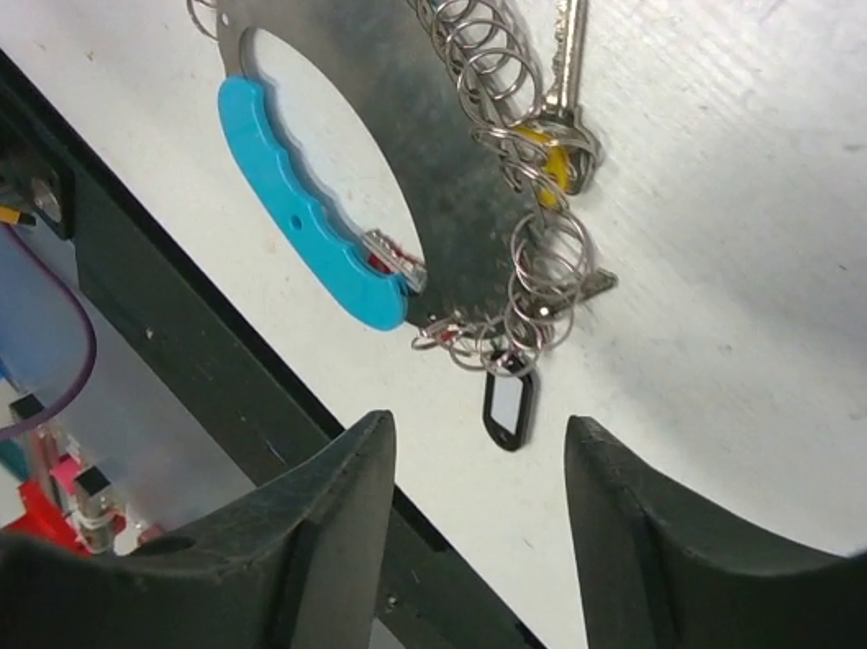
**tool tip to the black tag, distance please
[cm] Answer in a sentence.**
The fingertips are 10.4cm from the black tag.

